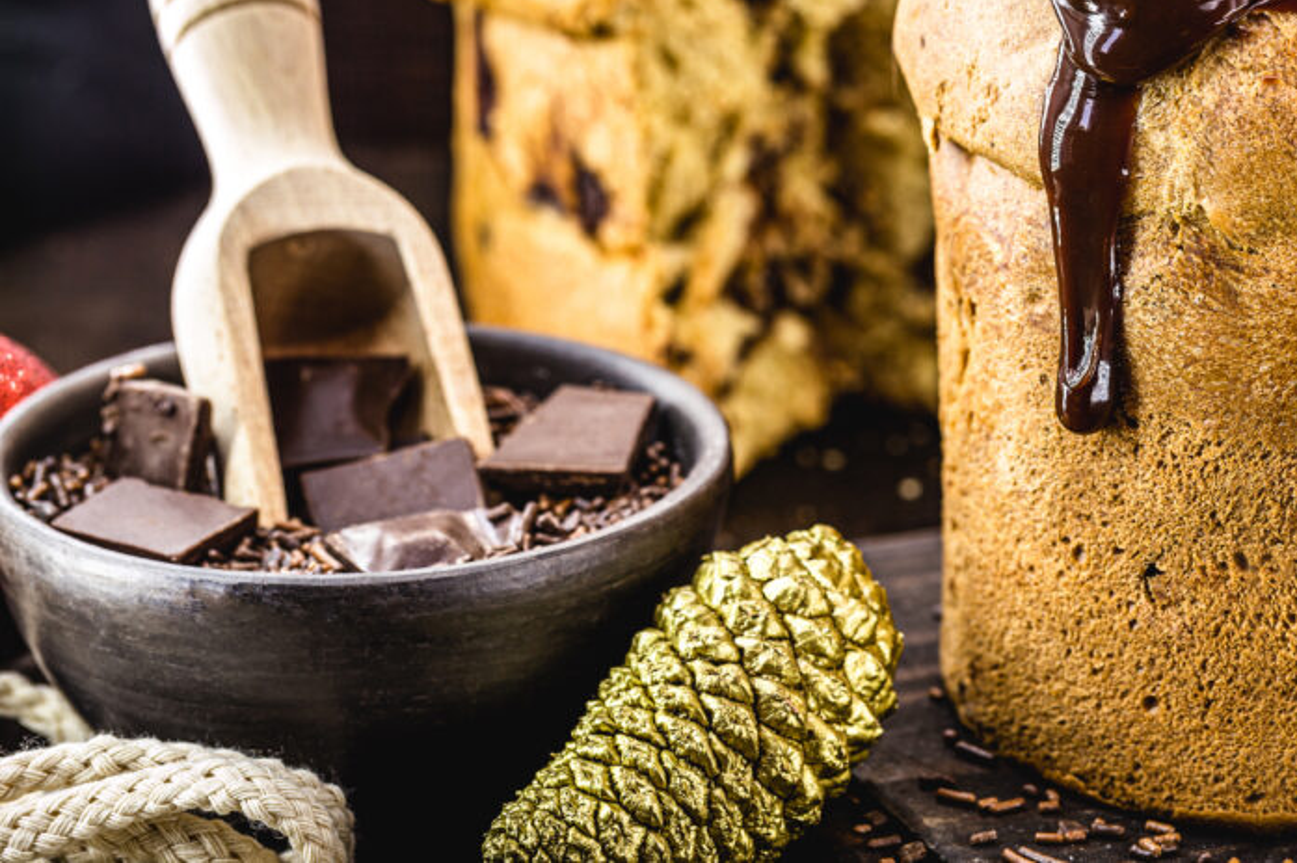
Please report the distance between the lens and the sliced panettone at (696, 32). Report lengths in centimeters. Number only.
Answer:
59.9
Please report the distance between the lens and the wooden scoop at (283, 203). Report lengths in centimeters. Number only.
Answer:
41.7
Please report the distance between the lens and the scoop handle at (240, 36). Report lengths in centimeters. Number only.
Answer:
42.2
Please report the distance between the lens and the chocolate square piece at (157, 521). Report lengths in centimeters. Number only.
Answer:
37.7
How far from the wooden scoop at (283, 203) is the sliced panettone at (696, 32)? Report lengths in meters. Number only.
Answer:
0.191
